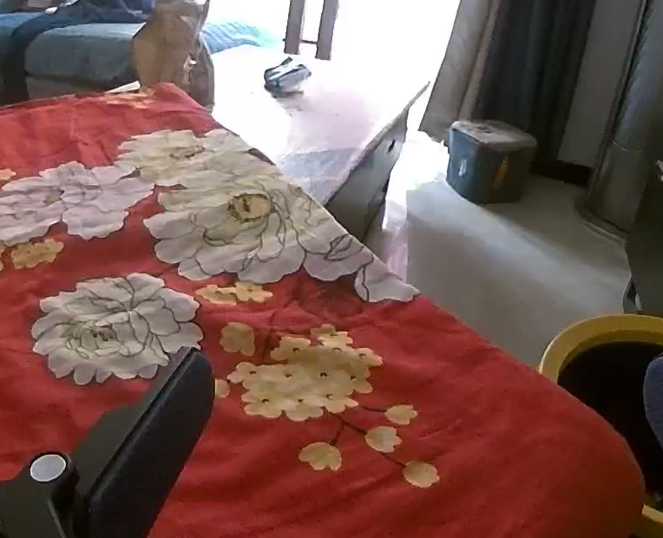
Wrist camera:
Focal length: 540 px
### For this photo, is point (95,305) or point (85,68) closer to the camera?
point (95,305)

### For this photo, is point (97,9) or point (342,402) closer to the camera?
point (342,402)

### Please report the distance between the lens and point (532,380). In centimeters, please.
29.8

